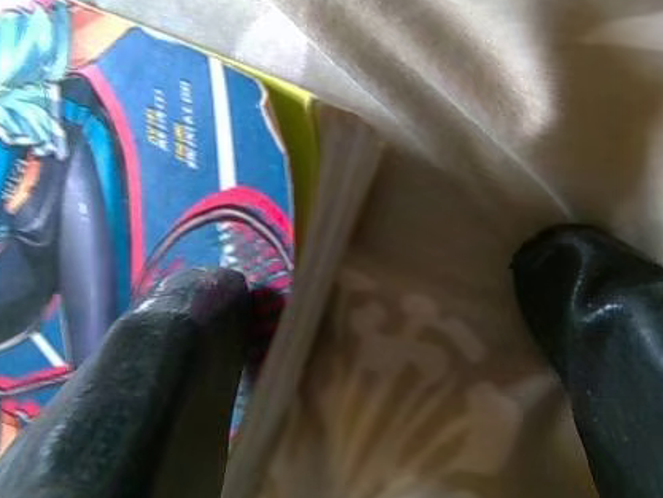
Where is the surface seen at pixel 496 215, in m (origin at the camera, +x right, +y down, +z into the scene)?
(0.027, -0.005, 0.099)

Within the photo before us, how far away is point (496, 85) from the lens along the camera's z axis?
9.6cm

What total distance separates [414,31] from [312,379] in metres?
0.061

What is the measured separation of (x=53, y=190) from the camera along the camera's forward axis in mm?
140

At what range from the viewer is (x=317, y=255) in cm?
10.1

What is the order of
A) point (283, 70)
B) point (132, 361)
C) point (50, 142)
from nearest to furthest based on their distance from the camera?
point (132, 361), point (283, 70), point (50, 142)

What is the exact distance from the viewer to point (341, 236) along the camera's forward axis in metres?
0.103

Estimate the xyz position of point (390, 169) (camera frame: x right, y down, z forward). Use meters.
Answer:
(0.010, -0.013, 0.103)

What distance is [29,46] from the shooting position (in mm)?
144

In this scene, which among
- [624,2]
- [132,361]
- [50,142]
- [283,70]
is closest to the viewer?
[132,361]

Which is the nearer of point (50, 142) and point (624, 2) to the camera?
point (624, 2)

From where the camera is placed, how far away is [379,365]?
0.345 feet

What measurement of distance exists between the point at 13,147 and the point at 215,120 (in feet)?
0.219

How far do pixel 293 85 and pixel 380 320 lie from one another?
4.1cm

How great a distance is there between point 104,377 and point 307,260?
4.1 cm

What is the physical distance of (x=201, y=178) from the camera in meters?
0.111

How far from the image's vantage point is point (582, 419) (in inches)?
3.21

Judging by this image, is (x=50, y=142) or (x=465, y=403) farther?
(x=50, y=142)

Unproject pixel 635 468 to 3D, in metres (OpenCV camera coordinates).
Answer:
(0.034, 0.024, 0.067)

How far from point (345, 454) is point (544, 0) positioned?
0.080 m

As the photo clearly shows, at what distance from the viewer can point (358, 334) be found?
0.106 meters

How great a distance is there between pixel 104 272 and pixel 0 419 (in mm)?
49
